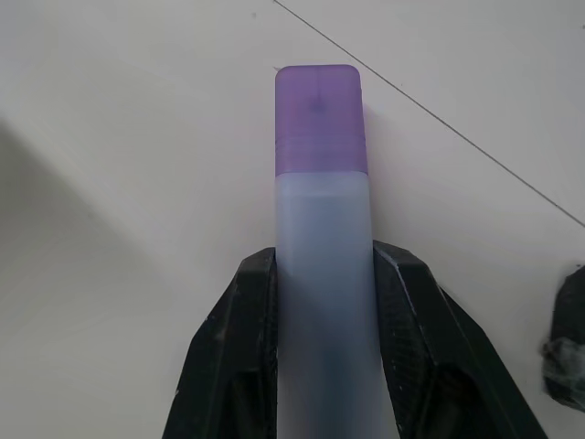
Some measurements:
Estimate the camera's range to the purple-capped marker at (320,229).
0.085 meters
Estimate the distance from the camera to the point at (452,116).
0.129 meters
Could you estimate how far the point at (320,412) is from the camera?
0.078 meters
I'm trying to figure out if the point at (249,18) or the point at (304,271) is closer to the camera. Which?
The point at (304,271)
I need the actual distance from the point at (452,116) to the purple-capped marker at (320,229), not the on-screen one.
0.078 meters
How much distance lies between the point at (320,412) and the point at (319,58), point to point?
0.124 meters
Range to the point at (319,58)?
0.142 meters
